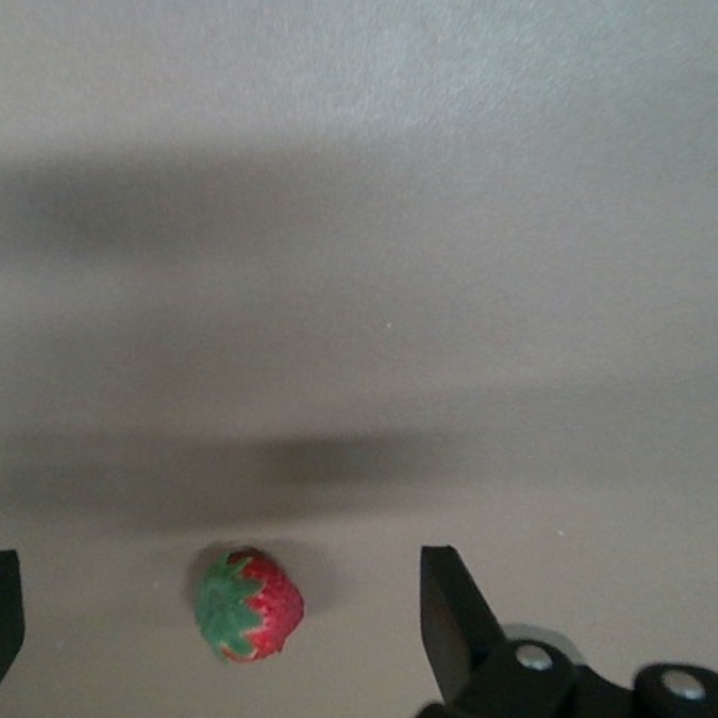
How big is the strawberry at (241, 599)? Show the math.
Actual size ≈ 3.4 cm
Edges: (216, 564), (279, 652)
Apparent size = √((279 − 216)² + (652 − 564)²) = 108 px
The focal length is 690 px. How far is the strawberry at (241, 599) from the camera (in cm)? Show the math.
Distance from the camera = focal length × actual size ÷ apparent size = 690 × 3.4 ÷ 108 = 21.7 cm
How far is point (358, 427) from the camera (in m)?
0.212
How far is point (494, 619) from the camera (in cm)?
11.8
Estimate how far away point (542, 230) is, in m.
0.193
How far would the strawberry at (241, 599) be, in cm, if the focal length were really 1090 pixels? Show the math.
Distance from the camera = focal length × actual size ÷ apparent size = 1090 × 3.4 ÷ 108 = 34.3 cm
